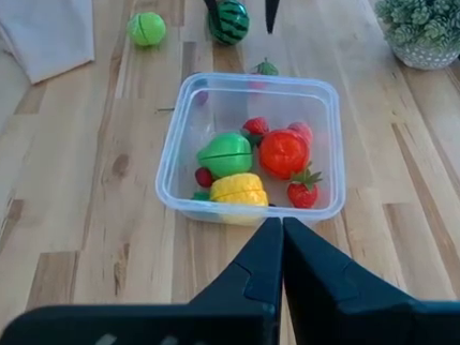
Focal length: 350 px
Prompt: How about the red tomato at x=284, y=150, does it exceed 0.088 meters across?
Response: no

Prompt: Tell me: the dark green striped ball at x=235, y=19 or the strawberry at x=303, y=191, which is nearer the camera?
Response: strawberry

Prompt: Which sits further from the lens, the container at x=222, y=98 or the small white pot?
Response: small white pot

